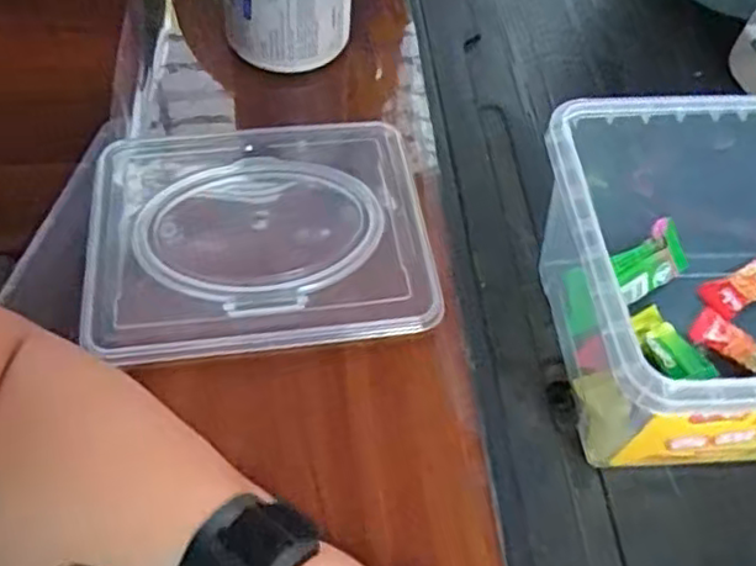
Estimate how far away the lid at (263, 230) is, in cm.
44.8
